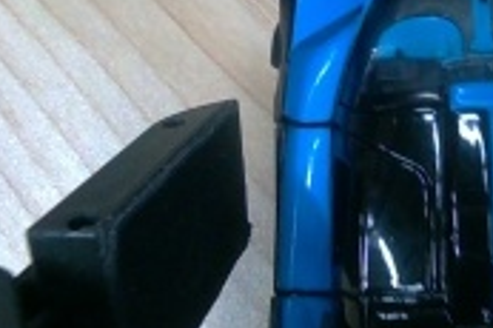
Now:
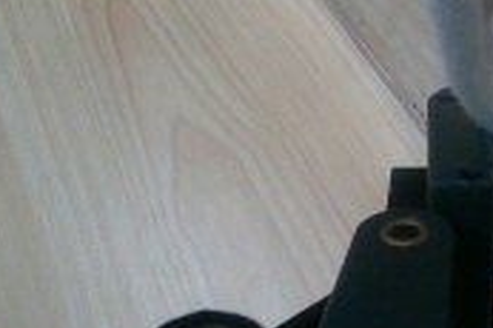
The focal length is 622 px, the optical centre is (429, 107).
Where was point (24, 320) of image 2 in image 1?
out of view
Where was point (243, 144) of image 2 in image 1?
out of view
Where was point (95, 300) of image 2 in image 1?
out of view
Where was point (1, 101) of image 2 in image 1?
out of view
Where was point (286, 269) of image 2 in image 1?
out of view
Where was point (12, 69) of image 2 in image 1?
out of view
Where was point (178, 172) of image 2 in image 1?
out of view
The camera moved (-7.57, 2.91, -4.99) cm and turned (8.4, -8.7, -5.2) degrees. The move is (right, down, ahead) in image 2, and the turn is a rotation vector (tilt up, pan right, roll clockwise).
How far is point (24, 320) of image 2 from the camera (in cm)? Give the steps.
In image 1: out of view, so can't triangulate
Depth by eye ≈ 16.1 cm
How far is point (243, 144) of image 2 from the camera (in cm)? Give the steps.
In image 1: out of view, so can't triangulate
Depth by eye ≈ 17.6 cm
